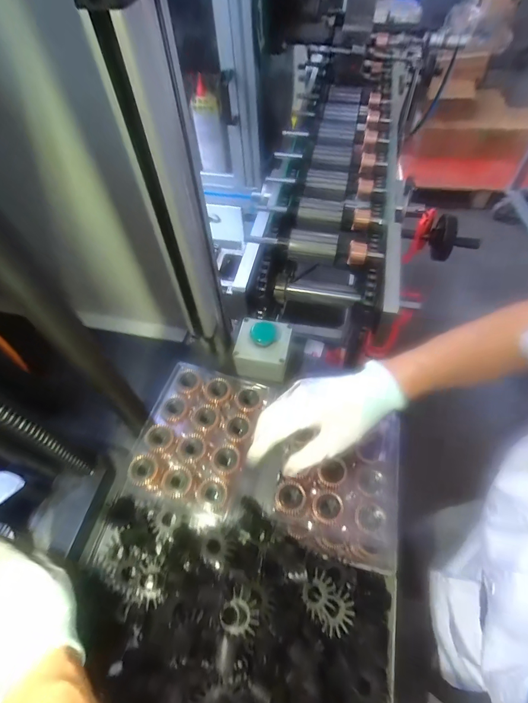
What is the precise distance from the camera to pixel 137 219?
17.49 inches

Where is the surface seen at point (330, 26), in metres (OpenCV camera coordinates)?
(0.154, -0.752, 0.838)

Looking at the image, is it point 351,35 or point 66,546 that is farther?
point 351,35

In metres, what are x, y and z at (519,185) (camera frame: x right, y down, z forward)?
(1.413, -0.921, 2.008)

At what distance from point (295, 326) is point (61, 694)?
3.930ft

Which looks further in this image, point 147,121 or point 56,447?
point 56,447

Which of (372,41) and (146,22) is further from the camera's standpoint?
(372,41)

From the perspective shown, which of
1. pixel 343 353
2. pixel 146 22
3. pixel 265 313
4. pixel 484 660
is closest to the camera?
pixel 146 22

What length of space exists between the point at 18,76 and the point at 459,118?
87.76 inches

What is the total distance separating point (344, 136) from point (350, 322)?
0.641m

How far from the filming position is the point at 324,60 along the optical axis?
0.963 meters

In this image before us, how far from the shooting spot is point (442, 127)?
1854mm

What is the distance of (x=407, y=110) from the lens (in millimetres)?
1408

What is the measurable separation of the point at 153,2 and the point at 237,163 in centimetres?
68.6

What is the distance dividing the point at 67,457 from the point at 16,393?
0.453 ft

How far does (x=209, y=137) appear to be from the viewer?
2.888 ft

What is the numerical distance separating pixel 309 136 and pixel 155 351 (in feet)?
1.844

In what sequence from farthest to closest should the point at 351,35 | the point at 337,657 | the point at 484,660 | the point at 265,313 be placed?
the point at 351,35 > the point at 265,313 > the point at 337,657 > the point at 484,660

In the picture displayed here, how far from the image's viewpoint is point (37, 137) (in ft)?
1.283

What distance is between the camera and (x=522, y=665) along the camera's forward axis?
0.254 metres

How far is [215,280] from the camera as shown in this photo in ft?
1.585

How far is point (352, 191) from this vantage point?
72.5 cm

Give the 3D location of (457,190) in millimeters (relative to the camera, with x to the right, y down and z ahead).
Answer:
(1079, -898, 2022)
